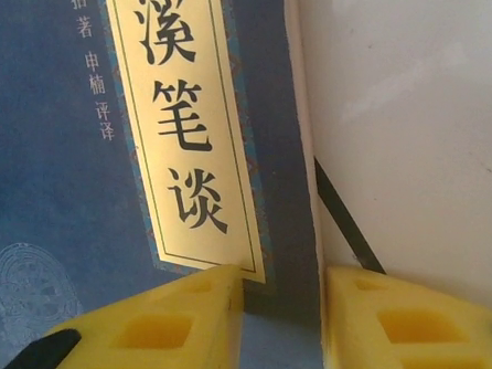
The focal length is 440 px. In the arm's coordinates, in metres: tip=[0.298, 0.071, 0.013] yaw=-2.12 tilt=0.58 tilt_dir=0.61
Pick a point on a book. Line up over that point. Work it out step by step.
Book: at (33, 130)
Where the gripper would land: (285, 285)
Gap right in the image ≈ -0.065 m
Gap up in the image ≈ 0.029 m
Image right, in the arm's axes = (cos(yaw), sin(yaw)) = (cos(-2.12), sin(-2.12)) = (-0.522, -0.853)
Image up, in the arm's axes = (-sin(yaw), cos(yaw)) = (0.853, -0.522)
Move = gap right × image right + gap up × image up = -0.065 × (-0.522, -0.853) + 0.029 × (0.853, -0.522) = (0.059, 0.040) m
Goal = tip + move = (0.298, 0.071) + (0.059, 0.040) = (0.357, 0.111) m
Length of the move = √(0.059² + 0.040²) = 0.071 m
Lined up before moving (within 0.02 m)? 0.071 ≥ 0.02, so no
